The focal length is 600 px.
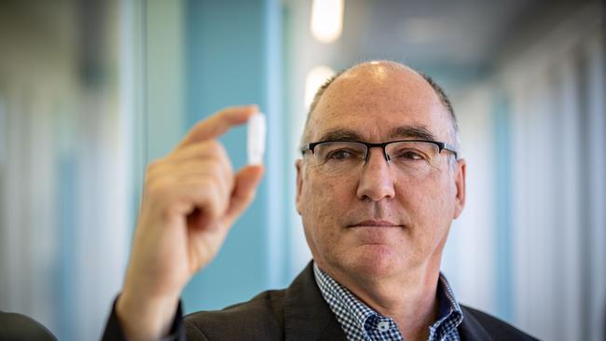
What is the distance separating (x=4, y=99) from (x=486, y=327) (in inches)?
72.4

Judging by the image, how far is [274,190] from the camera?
3.22 m

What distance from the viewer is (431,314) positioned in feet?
5.43

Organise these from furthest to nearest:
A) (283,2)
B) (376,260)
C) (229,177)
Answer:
(283,2)
(376,260)
(229,177)

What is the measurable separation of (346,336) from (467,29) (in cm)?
506

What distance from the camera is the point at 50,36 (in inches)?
99.3

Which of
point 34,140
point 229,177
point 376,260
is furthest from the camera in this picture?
point 34,140

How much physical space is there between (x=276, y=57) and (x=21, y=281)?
167 cm

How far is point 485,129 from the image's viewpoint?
753 cm

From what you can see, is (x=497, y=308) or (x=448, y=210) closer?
(x=448, y=210)

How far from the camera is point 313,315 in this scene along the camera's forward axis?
4.95ft

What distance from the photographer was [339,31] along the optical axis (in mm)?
5785

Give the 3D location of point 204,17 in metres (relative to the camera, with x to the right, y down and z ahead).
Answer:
(-0.50, -0.77, 3.04)

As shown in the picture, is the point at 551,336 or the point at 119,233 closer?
the point at 119,233

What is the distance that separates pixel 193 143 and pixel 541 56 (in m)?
5.92

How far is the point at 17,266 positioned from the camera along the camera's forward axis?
2342 mm

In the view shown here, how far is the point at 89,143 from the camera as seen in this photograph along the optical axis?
2.73 m

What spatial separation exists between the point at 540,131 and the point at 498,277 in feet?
6.19

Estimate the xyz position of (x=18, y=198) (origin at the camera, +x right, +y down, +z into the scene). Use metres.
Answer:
(-1.09, 0.11, 2.30)

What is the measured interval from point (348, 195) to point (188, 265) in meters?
0.61

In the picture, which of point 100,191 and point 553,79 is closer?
point 100,191

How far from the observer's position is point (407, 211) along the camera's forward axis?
4.97ft

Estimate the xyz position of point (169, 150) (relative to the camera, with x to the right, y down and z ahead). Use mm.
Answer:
(-660, -99, 2967)
